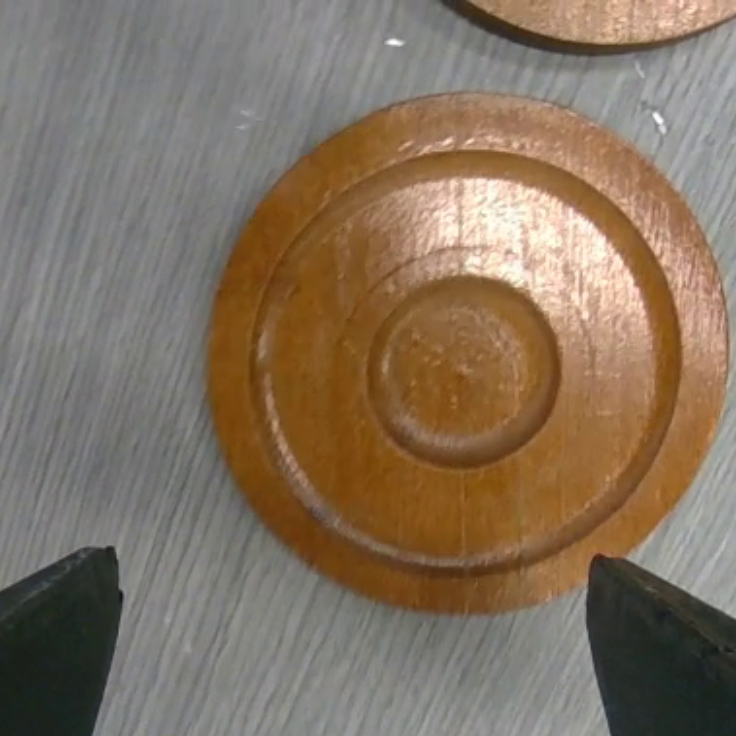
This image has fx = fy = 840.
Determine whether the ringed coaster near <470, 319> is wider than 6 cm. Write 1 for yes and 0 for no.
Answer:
1
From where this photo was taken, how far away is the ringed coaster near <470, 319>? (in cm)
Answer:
18
